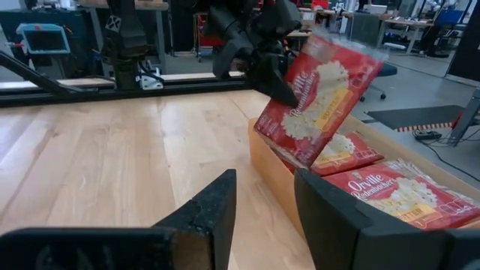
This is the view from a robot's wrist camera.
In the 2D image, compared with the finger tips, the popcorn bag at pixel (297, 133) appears higher.
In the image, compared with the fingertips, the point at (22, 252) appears lower.
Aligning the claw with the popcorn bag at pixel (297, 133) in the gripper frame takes 2in right and 2in down.
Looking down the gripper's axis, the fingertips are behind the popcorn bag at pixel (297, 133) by 8in.
